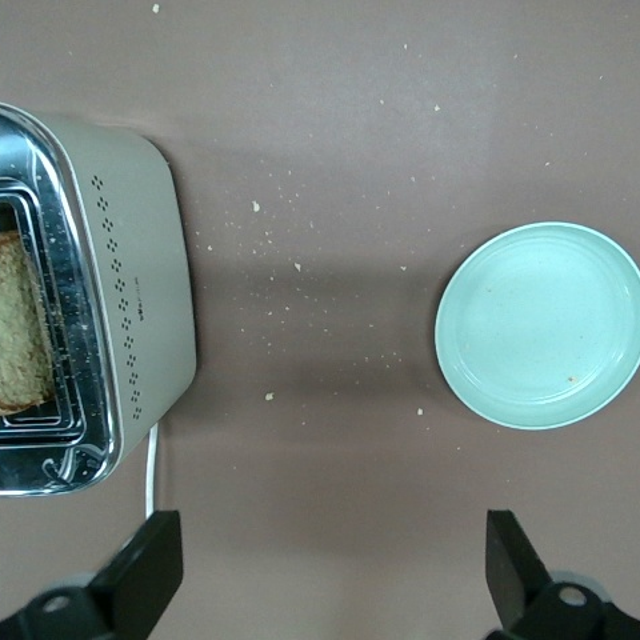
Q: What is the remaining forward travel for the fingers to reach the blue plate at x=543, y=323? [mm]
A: 332 mm.
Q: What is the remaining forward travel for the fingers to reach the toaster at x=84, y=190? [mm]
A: 154 mm.
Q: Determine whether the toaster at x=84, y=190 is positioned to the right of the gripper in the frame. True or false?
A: False.
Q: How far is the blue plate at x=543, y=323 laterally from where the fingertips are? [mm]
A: 176 mm right.
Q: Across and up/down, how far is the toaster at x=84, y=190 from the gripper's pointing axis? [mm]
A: 159 mm left, then 130 mm up.
